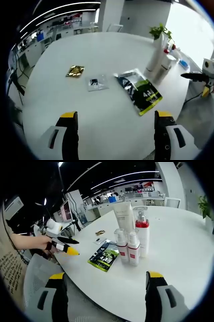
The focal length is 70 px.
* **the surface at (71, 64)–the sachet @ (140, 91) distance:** 0.299 meters
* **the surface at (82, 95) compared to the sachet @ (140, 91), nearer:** the surface at (82, 95)
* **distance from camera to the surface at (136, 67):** 0.305 meters
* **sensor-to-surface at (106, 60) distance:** 0.312 meters
